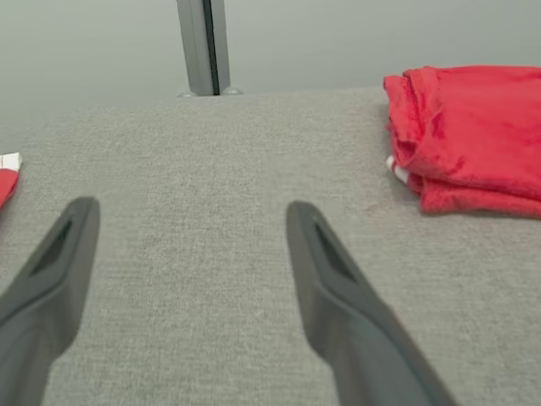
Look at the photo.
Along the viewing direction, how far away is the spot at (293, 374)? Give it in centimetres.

It's about 19.4cm away.

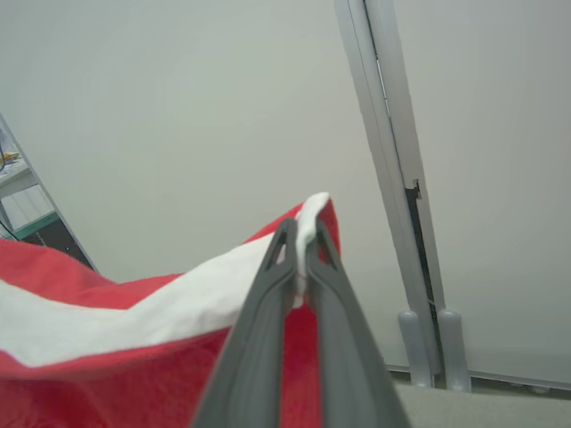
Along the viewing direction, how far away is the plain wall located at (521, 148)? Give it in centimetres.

It's about 36.6cm away.

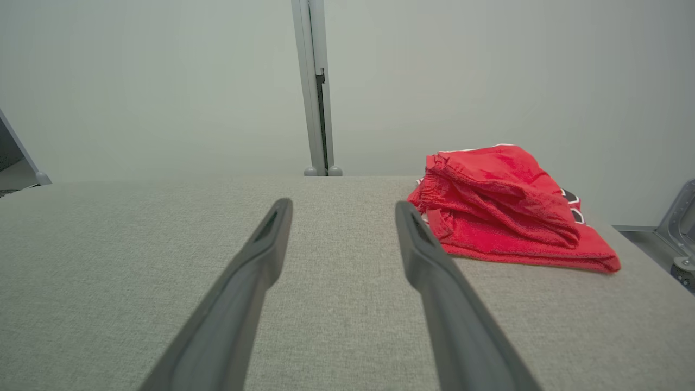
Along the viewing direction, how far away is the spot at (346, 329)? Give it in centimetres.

It's about 21.5cm away.

